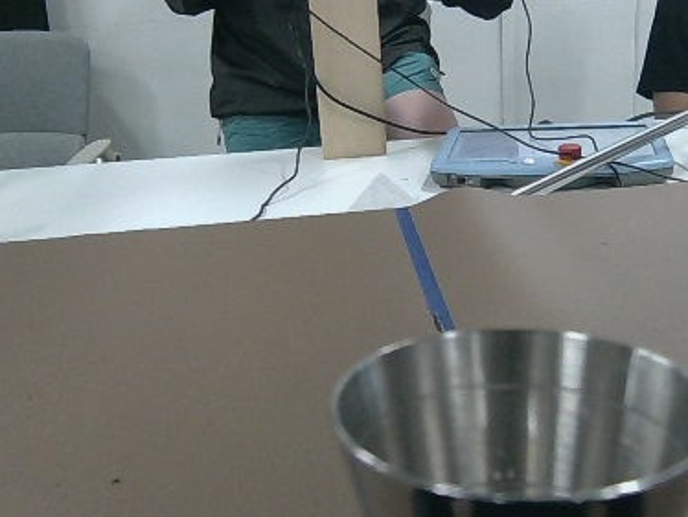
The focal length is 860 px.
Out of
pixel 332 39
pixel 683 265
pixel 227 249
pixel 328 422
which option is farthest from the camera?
pixel 332 39

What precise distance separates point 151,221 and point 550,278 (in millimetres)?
641

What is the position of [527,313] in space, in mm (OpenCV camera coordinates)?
(98, 30, 451)

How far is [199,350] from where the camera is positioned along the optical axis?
44.8cm

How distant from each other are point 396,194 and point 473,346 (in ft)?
1.814

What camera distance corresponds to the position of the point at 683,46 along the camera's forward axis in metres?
1.432

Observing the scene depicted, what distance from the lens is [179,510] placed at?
0.324 m

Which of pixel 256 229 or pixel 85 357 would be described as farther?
pixel 256 229

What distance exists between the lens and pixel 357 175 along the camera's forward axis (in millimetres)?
1157

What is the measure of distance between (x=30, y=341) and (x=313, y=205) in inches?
23.30

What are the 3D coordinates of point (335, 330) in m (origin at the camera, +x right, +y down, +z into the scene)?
(-0.004, 0.038, 0.454)

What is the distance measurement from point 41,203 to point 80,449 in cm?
82.7

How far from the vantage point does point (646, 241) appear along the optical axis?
0.534 metres

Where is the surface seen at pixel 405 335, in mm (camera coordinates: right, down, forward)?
(32, 40, 442)

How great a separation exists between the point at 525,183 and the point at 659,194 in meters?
0.410

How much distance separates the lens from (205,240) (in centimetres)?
61.3

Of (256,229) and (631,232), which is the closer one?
(631,232)

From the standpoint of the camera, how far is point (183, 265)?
0.568 m

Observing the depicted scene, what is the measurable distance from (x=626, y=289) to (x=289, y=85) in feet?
3.875

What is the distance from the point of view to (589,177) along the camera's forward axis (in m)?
0.986

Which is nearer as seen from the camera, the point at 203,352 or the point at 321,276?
the point at 203,352

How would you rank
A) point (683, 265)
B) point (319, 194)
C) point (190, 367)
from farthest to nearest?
point (319, 194), point (683, 265), point (190, 367)

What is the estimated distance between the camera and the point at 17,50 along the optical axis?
2.157 m
